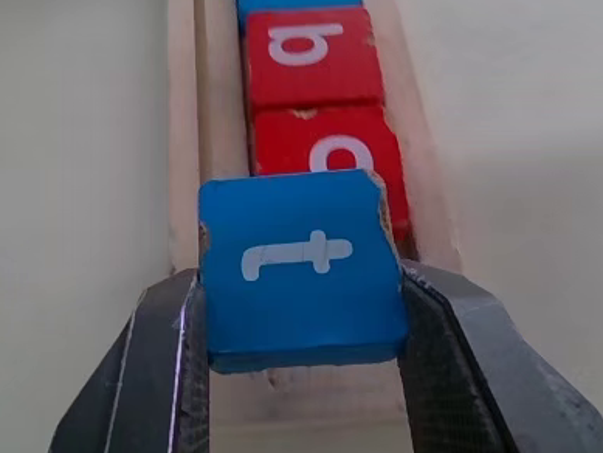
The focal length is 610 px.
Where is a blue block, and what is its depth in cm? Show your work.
Pixel: (299, 259)
Edge pixels: (201, 278), (398, 263)
Span in pixels = sqrt((398 - 201)**2 + (278 - 263)**2) = 198 px
True span ~ 3.1 cm
Depth = focal length * true span / span in pixels = 610 * 3.1 / 198 = 9.6 cm
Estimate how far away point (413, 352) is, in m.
0.087
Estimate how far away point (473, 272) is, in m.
0.126
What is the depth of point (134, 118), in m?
0.150
